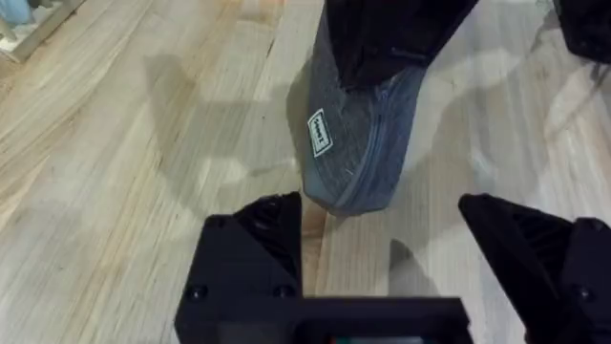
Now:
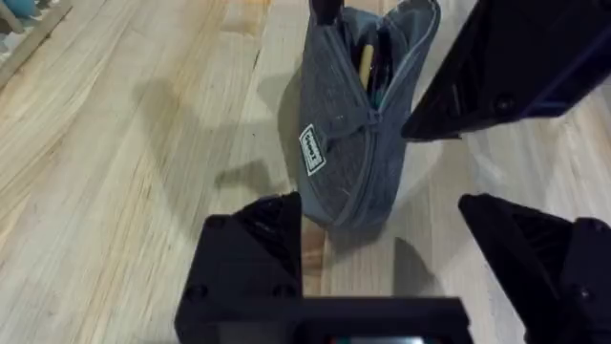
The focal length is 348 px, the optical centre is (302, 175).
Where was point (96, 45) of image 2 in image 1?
[119, 24]
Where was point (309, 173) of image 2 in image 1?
[315, 155]
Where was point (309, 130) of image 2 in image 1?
[319, 114]
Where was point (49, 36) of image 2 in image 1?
[74, 13]
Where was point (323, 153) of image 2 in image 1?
[330, 136]
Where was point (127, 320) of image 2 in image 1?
[133, 280]
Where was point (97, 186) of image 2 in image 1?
[112, 155]
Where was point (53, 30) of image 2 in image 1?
[79, 7]
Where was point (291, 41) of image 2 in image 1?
[305, 33]
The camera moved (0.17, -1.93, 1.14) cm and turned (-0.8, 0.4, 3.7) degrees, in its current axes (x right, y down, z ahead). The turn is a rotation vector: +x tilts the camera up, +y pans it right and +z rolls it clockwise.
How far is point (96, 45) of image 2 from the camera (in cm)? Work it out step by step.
In image 1: (119, 24)
Lens distortion: small
Without the rotation = (119, 24) rotated by (0.8, -0.4, -3.7) degrees = (105, 30)
Disparity in y = 30 - 45 = -15 px
Pixels from centre = 30 - 175 = -145 px
Depth = (focal length * move down - pixels from centre * move ahead) / disparity = (348 * (-1.93) - (-145) * 1.14) / (-15) = (-671.64 - (-165.3)) / (-15) = -506.34 / (-15) = 33.8 cm
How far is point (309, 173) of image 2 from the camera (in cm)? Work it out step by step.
In image 1: (315, 155)
Lens distortion: small
Without the rotation = (315, 155) rotated by (0.8, -0.4, -3.7) degrees = (311, 149)
Disparity in y = 149 - 173 = -24 px
Pixels from centre = 149 - 175 = -26 px
Depth = (focal length * move down - pixels from centre * move ahead) / disparity = (348 * (-1.93) - (-26) * 1.14) / (-24) = (-671.64 - (-29.64)) / (-24) = -642 / (-24) = 26.8 cm
